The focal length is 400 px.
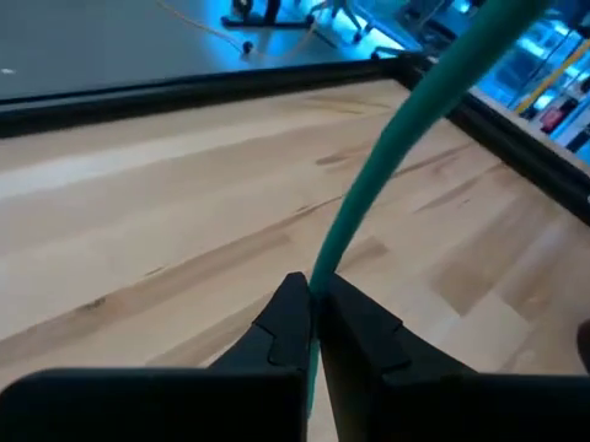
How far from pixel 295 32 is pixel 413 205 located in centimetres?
299.0

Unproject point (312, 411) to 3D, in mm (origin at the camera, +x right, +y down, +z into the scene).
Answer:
(9, 100, 207)

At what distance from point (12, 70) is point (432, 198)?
1.845 metres

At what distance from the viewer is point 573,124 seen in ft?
9.371

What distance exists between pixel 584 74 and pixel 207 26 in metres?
2.508

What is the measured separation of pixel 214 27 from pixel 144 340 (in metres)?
2.737

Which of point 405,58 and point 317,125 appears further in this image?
point 405,58

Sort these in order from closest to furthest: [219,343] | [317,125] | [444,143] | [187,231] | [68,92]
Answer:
1. [219,343]
2. [187,231]
3. [68,92]
4. [317,125]
5. [444,143]

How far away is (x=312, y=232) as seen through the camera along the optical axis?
0.983ft

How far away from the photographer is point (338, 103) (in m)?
0.461

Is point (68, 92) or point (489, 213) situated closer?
point (68, 92)

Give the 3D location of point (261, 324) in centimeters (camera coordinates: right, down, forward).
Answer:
(-0.6, 1.9, 7.4)

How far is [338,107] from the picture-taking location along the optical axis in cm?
45.4

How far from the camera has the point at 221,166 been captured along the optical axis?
1.028ft

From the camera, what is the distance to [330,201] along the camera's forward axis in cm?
33.3

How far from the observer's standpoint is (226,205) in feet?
0.941

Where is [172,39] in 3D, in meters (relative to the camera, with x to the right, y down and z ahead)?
(-0.702, -1.038, 2.234)

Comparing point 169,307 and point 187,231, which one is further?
point 187,231

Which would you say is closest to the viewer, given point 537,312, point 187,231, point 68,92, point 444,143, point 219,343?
point 219,343

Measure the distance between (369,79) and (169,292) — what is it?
428mm

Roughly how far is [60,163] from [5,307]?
11.0cm

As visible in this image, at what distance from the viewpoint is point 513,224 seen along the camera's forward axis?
41.3 centimetres

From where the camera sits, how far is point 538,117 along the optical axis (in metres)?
2.970
